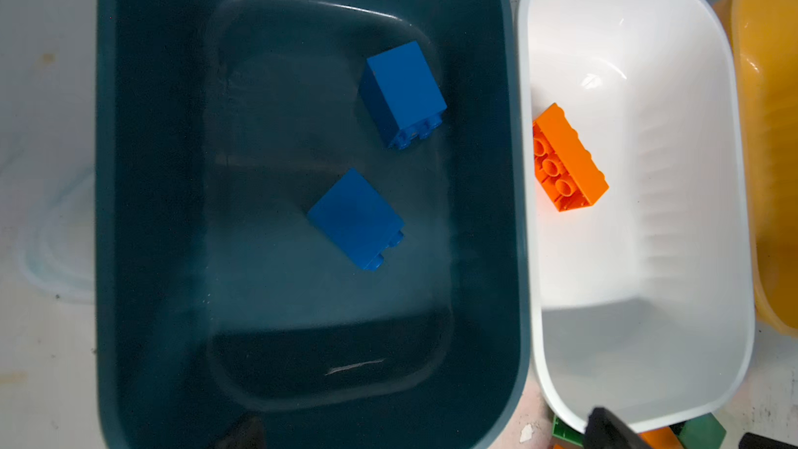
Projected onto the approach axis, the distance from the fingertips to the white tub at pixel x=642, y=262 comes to 15.7 cm.
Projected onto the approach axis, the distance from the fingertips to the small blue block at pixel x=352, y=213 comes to 9.0 cm.
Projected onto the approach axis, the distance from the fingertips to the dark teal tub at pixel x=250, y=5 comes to 15.5 cm.
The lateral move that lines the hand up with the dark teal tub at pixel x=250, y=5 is 9.2 cm left.
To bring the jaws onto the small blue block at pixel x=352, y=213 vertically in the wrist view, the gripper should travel 2.1 cm up.
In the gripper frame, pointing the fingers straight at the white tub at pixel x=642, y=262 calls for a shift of 17.5 cm right and 4.8 cm down.
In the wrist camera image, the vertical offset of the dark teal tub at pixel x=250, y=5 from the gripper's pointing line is 11.1 cm up.
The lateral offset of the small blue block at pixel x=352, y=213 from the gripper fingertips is 3.4 cm left.
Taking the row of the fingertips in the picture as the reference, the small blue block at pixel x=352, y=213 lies above it.
